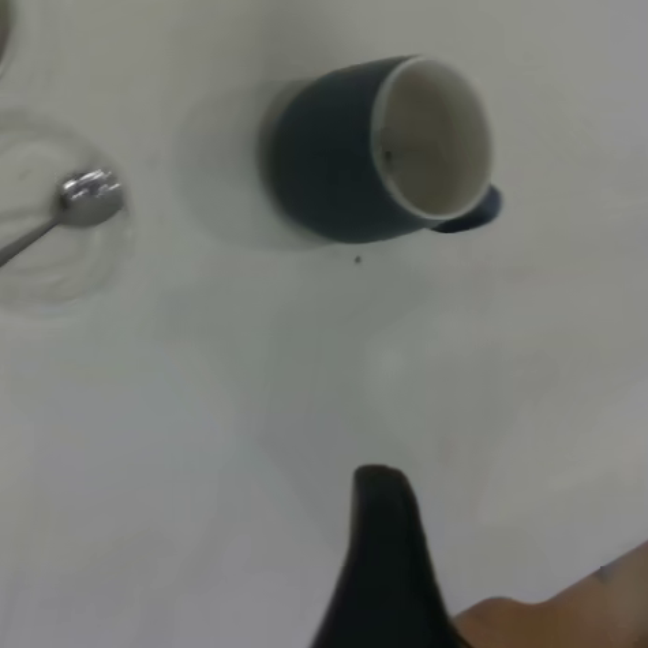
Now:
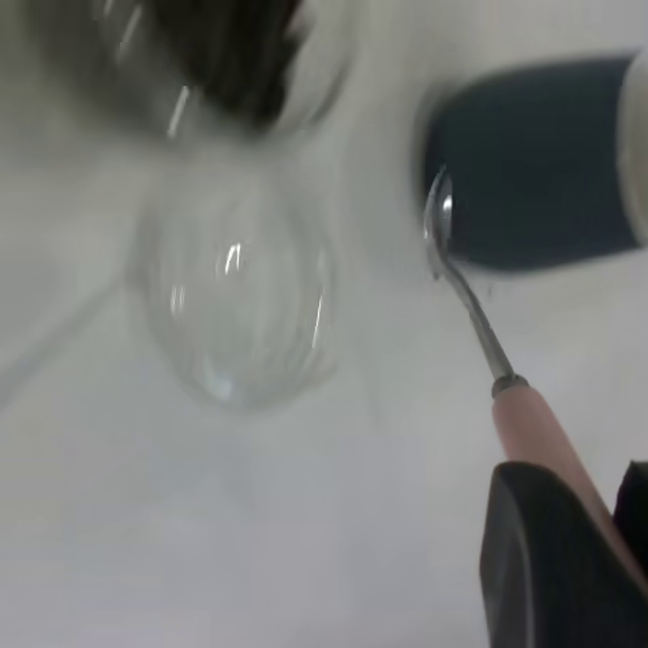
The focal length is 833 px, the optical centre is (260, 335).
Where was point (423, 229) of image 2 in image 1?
[271, 199]
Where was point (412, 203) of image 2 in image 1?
[260, 176]
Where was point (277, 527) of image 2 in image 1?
[69, 411]
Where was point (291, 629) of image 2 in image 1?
[74, 492]
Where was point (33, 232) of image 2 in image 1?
out of view
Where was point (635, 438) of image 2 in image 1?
[567, 426]
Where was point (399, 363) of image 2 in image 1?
[228, 306]
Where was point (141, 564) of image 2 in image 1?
out of view
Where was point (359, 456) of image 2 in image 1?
[170, 374]
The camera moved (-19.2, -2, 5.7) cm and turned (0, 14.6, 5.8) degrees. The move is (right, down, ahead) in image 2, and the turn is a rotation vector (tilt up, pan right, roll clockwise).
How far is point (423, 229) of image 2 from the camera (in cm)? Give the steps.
Same point in image 1: (271, 199)
Lens distortion: small
Without the rotation = (271, 199) rotated by (0, -14.6, -5.8) degrees = (41, 205)
Disparity in x = 41 - 423 = -382 px
Pixels from centre = 41 - 260 = -219 px
Depth = (focal length · move right - pixels from centre · move ahead) / disparity = (833 · (-19.2) - (-219) · 5.7) / (-382) = (-15993.6 - (-1248.3)) / (-382) = -14745.3 / (-382) = 38.6 cm
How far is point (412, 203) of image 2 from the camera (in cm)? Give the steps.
Same point in image 1: (260, 176)
Lens distortion: small
Without the rotation = (260, 176) rotated by (0, -14.6, -5.8) degrees = (26, 182)
Disparity in x = 26 - 412 = -386 px
Pixels from centre = 26 - 260 = -234 px
Depth = (focal length · move right - pixels from centre · move ahead) / disparity = (833 · (-19.2) - (-234) · 5.7) / (-386) = (-15993.6 - (-1333.8)) / (-386) = -14659.8 / (-386) = 38.0 cm
